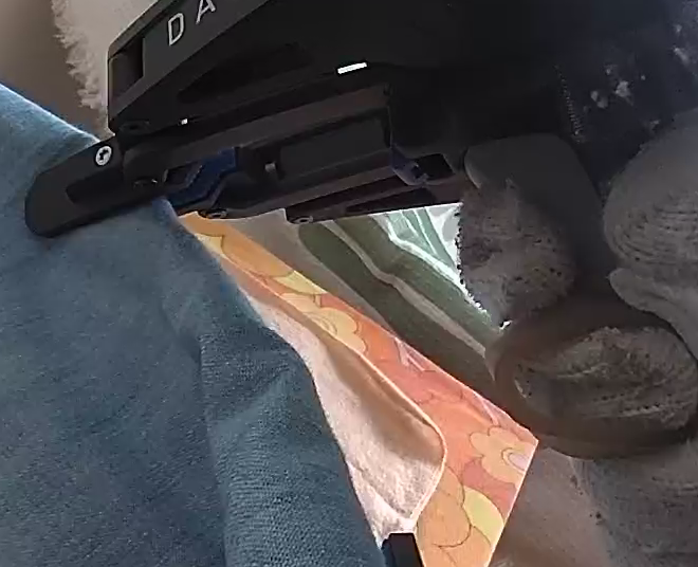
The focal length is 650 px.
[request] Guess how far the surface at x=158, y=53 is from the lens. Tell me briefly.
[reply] Depth: 0.105 m.
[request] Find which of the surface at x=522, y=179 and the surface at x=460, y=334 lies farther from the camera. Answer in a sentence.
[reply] The more distant is the surface at x=460, y=334.
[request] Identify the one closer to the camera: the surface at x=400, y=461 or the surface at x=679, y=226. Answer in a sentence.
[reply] The nearer one is the surface at x=679, y=226.
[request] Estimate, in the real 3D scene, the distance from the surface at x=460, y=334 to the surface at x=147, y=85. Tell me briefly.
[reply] Looks like 0.395 m.
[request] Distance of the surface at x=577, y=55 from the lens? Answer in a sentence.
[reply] The depth is 0.092 m.
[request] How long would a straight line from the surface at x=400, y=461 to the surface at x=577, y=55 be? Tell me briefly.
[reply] 0.269 m or so.
